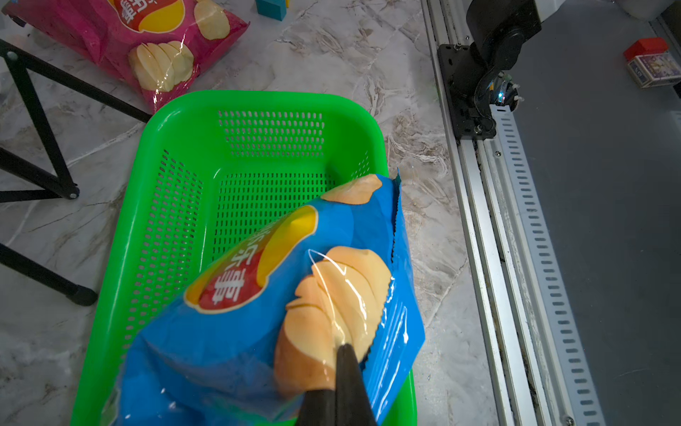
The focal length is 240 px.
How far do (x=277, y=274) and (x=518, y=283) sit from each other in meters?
0.376

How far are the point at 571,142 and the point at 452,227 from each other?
296 mm

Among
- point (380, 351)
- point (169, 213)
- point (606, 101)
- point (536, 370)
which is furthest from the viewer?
point (606, 101)

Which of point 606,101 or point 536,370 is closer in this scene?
point 536,370

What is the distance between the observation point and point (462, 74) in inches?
15.63

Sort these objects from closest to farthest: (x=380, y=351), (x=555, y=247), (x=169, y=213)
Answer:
(x=380, y=351)
(x=169, y=213)
(x=555, y=247)

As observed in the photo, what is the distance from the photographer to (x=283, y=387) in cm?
8.1

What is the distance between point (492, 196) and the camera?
0.381 meters

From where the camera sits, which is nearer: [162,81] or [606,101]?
[162,81]

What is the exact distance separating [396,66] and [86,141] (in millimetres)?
518

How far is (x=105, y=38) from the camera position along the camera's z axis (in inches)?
12.85

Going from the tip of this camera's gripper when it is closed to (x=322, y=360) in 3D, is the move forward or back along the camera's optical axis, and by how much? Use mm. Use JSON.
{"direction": "back", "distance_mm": 20}

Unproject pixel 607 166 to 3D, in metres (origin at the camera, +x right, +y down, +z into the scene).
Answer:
(0.475, -0.086, 0.418)

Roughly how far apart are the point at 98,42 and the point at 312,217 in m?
0.451

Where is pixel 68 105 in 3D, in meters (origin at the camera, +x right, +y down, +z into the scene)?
(-0.413, -0.164, 0.366)

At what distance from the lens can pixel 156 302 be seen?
0.237 m

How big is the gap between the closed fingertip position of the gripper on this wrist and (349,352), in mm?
15

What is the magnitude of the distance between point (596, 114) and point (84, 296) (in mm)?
846

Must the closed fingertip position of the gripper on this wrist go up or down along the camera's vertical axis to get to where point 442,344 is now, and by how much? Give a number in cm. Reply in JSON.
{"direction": "down", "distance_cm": 10.0}

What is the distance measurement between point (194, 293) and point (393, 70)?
47.6cm

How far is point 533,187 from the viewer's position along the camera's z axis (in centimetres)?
39.1

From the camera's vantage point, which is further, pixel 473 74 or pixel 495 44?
pixel 473 74

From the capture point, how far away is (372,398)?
0.286 feet

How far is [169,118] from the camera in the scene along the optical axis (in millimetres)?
263

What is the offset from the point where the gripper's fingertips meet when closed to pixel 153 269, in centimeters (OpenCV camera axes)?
(-18.4, -0.3, 14.3)

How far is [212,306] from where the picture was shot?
10.7cm

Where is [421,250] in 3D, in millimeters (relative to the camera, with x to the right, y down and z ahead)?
(122, 43, 343)
